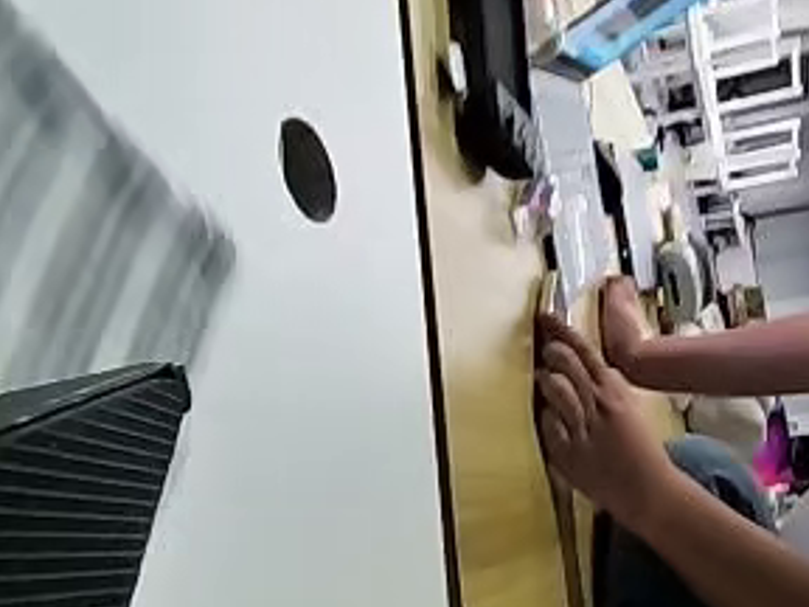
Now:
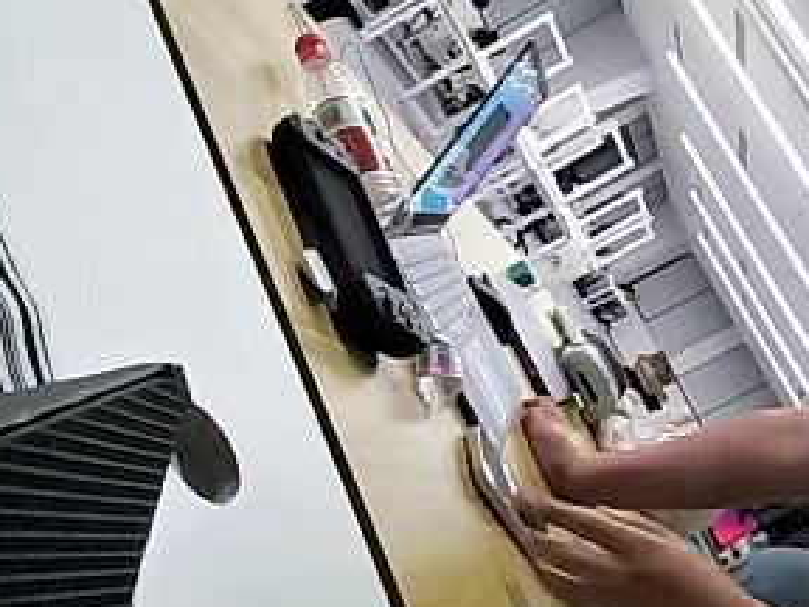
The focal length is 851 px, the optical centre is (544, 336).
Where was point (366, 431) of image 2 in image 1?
[455, 235]
